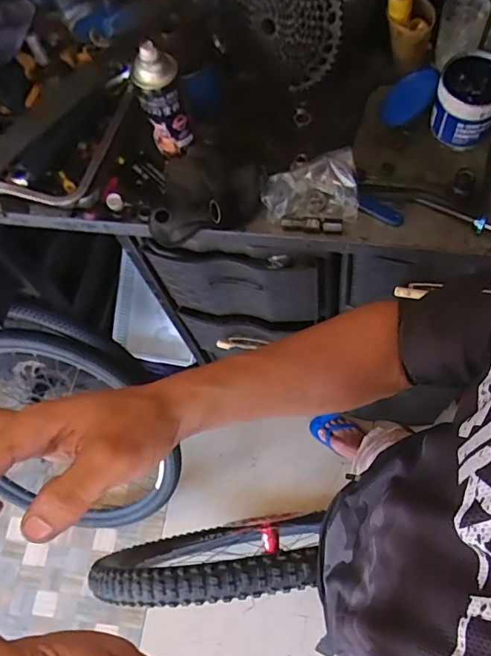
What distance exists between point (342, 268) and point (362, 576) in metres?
0.55

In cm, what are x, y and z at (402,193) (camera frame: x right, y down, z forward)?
(25.0, -20.4, 78.3)

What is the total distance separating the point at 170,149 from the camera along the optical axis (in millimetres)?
816

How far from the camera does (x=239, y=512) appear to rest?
4.756 ft

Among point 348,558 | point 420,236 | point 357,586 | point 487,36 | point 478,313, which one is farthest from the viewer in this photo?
point 487,36

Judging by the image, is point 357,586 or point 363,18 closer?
point 357,586

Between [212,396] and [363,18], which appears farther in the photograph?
[363,18]

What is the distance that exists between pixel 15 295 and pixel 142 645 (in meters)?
0.95

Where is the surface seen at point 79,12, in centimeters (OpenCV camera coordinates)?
(-23.2, -44.8, 85.4)

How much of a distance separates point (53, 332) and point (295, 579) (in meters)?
0.80

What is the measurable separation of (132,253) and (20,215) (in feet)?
0.58

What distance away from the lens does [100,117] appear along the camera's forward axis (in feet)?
2.73

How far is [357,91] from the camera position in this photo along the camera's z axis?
2.925 feet

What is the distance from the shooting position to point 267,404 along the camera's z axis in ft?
1.23

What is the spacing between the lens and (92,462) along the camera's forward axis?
0.887 feet

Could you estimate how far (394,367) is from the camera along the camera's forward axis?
1.370 feet

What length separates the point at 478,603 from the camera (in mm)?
236

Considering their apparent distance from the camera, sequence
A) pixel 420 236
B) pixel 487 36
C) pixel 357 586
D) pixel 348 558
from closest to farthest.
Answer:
pixel 357 586 < pixel 348 558 < pixel 420 236 < pixel 487 36

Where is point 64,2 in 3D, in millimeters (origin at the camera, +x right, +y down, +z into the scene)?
(-251, -458, 851)

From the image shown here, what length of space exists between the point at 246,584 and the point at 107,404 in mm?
509

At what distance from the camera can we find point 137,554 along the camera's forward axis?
112.3 centimetres

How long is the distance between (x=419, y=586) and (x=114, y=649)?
0.683ft
